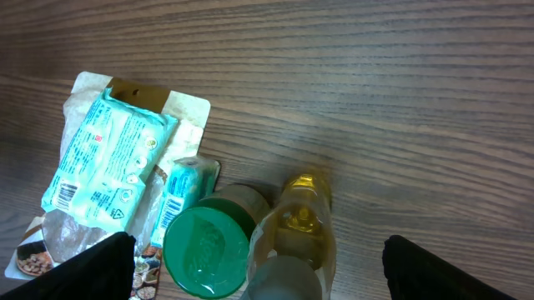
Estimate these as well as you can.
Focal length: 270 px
Question: Pushed sideways the short way to the frame's border, which border does the teal wipes pack located at x=95, y=190 hit, right or left?
Answer: left

Question: Putting the teal wipes pack located at x=95, y=190 into the spot the green lid currently occupies means moving it which way in the image, right or left?
Answer: right

Question: Seen from the camera, does reaching the green lid from its left put the hand between the barcode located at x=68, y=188 and the green lid?
Answer: yes

Question: Suppose you list the objects from nearest to farthest relative to the camera. Is the bottle located at x=292, y=253 listed later than the barcode?
Answer: no

Question: Putting the barcode into the spot the bottle located at x=292, y=253 currently occupies means moving it which way in the image, right or left?
Answer: right

Question: If I tell someone to run a cable straight from the camera to one object, which needs more cable, the green lid or the bottle located at x=292, y=253?
Answer: the green lid

